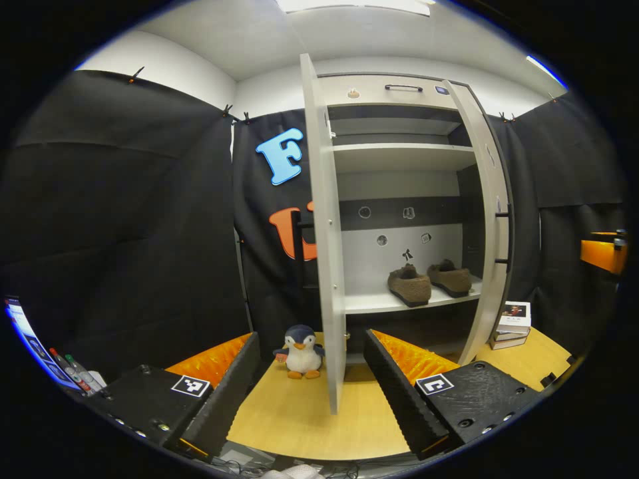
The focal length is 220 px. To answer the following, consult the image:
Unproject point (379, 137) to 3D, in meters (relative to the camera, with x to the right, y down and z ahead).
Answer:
(0.211, -0.407, 0.645)

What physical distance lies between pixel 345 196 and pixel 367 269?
292 millimetres

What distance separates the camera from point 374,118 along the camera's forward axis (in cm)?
49.6

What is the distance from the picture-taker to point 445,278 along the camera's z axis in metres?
0.476

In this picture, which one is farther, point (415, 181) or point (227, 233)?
point (227, 233)

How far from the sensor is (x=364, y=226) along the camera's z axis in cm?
70.3

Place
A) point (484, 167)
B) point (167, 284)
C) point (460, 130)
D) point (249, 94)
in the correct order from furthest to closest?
point (249, 94), point (167, 284), point (460, 130), point (484, 167)

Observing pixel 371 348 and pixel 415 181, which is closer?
pixel 371 348

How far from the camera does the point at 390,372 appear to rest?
8.8 cm

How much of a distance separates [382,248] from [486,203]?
0.386 meters

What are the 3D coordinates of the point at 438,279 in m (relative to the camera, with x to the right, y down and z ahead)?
(0.332, 0.124, 0.519)

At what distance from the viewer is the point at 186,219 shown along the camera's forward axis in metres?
0.694

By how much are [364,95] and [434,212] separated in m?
0.492

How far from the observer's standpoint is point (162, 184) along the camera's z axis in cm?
58.0

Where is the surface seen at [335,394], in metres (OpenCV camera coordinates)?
(0.027, 0.290, 0.261)

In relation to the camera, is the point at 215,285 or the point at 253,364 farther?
the point at 215,285

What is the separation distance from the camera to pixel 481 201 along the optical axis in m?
0.499

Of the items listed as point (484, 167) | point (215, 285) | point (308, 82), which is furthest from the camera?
point (215, 285)

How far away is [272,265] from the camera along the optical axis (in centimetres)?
97.9

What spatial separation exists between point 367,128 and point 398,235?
422 mm

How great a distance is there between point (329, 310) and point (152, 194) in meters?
0.707

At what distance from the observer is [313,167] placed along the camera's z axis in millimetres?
224

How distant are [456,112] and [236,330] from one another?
1307 millimetres
